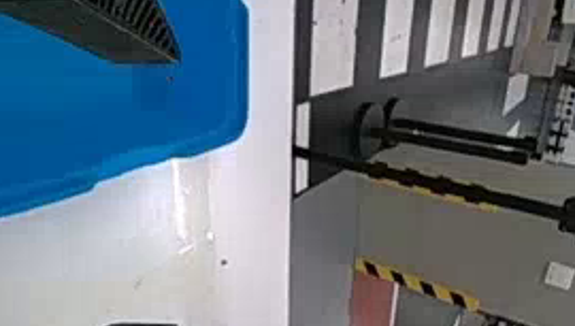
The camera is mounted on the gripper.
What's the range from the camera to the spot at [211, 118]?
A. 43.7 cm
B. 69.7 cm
A
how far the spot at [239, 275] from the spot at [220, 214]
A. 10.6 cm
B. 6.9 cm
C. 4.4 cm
A
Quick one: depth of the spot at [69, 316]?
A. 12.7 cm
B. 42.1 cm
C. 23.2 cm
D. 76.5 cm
B
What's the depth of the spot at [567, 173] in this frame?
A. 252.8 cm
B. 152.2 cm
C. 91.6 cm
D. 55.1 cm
A
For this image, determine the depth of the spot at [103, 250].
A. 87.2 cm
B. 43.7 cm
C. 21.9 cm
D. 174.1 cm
B
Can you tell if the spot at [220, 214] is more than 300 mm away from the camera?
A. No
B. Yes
B
